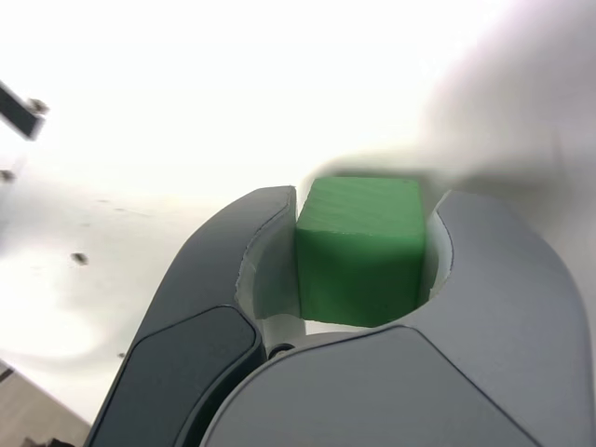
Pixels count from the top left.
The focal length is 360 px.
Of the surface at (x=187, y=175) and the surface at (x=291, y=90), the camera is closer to the surface at (x=291, y=90).
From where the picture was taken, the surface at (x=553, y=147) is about 0.14m away.
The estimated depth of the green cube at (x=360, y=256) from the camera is 0.11m.
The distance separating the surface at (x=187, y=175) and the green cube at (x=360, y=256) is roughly 0.12m.
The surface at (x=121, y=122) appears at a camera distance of 0.18m.
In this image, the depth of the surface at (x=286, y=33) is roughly 0.14m.
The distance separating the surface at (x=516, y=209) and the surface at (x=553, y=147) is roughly 0.03m.
